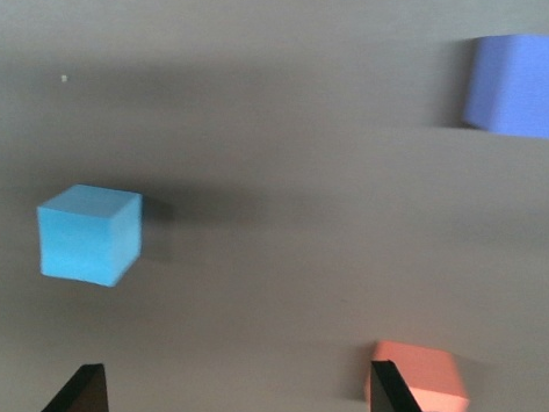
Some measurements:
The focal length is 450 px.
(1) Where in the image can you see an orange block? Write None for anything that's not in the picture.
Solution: <419, 383>
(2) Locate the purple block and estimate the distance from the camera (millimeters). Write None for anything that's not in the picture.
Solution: <543, 85>, 269 mm
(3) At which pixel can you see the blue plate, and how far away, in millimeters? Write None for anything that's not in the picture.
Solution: None
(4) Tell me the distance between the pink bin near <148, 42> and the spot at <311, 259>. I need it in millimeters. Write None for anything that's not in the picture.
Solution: None
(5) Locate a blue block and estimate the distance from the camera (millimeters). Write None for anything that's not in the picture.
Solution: <89, 233>, 340 mm
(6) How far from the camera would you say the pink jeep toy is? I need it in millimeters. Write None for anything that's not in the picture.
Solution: None
